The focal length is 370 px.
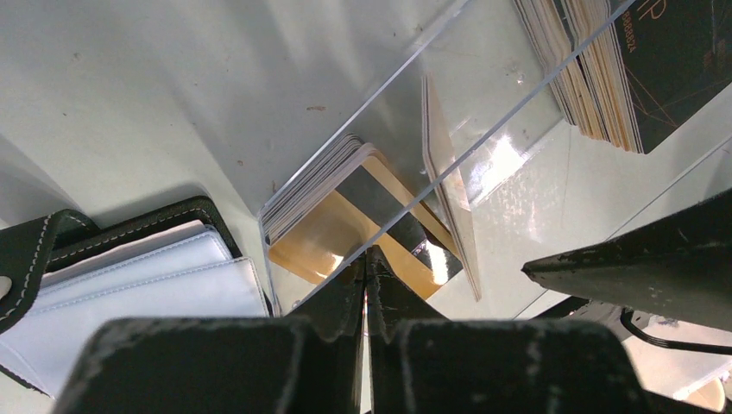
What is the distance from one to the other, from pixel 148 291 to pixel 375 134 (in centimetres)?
11.3

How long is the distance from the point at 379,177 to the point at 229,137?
0.057 m

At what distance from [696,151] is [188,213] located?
0.324 meters

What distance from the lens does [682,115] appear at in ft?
0.492

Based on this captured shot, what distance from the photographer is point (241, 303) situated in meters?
0.169

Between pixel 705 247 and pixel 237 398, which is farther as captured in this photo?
pixel 705 247

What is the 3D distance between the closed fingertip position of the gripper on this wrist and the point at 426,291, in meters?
0.049

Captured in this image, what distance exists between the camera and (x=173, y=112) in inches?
4.93

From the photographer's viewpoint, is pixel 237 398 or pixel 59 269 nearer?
pixel 237 398

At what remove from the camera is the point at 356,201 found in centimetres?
13.7

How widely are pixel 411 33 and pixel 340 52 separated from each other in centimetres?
2.9

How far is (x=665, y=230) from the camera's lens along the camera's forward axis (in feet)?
0.311

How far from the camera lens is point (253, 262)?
167 millimetres

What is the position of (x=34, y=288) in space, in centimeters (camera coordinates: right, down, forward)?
(-9.1, 2.2, 10.0)

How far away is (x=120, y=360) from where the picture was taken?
3.2 cm

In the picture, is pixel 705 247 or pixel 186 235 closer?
pixel 705 247

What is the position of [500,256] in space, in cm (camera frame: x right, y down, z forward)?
(8.5, 3.2, 24.1)

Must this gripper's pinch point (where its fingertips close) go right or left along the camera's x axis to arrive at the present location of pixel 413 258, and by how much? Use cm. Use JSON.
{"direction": "right", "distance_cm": 2.1}

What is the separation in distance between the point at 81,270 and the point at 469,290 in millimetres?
209

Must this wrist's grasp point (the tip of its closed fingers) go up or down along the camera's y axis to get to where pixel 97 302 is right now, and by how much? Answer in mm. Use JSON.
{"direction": "down", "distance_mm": 18}

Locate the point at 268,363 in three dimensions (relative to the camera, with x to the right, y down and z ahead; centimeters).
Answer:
(-0.9, 1.3, 3.2)

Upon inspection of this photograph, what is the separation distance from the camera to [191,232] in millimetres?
144

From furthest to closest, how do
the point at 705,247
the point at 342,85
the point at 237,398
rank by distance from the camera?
the point at 342,85
the point at 705,247
the point at 237,398

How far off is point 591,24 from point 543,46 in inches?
1.37

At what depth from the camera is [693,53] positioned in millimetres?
133

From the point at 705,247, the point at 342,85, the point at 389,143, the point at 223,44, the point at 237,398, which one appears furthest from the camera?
the point at 389,143

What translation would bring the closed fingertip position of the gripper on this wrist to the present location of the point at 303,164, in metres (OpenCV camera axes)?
(-0.025, -0.037, 0.005)
